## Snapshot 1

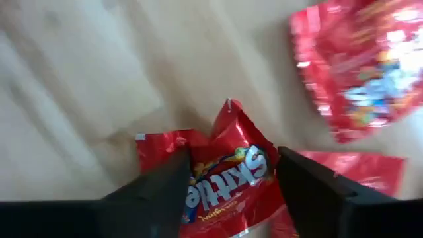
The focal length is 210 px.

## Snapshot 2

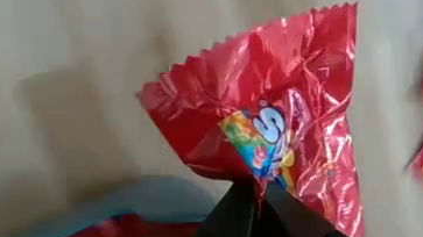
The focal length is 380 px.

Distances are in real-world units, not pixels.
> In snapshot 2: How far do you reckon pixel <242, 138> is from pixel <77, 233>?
6.1 inches
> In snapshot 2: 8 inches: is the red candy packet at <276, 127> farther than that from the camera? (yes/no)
no
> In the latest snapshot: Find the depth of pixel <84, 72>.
8.5 inches
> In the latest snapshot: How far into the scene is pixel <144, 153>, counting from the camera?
9.0 inches
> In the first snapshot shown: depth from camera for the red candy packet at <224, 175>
3.7 inches
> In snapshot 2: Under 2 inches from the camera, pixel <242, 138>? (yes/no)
no
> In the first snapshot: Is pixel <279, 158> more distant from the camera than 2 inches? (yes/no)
yes
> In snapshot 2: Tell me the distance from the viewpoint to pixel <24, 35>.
8.1 inches
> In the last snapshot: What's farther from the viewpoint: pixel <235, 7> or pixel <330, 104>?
pixel <235, 7>
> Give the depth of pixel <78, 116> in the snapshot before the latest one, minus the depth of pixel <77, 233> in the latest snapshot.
-4.4 inches
